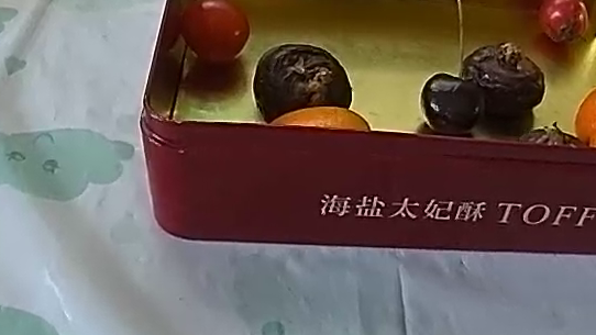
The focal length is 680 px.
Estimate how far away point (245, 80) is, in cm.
30.1
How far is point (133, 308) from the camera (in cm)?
22.0
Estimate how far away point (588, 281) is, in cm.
22.0
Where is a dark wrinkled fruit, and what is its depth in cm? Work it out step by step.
Position in the image: (297, 77)
Edge pixels: (253, 87), (343, 71)
Apparent size = sqrt((343 - 253)**2 + (87 - 71)**2) = 91 px
Physical size ~ 3.5 cm
Depth = focal length * physical size / apparent size = 680 * 3.5 / 91 = 26.2 cm
